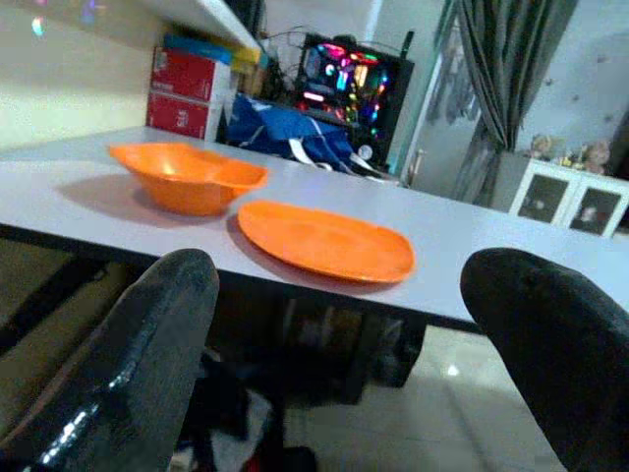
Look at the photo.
Where along the depth axis is pixel x=189, y=343, counting from the camera? (Unit: m) Round it.
=> about 0.08 m
Distance of pixel x=288, y=150 from the lens? (Unit: m) Round it.
=> about 1.11 m
Can you tell how far pixel x=252, y=145 is from the camera? (Unit: m) Round it.
=> about 1.12 m
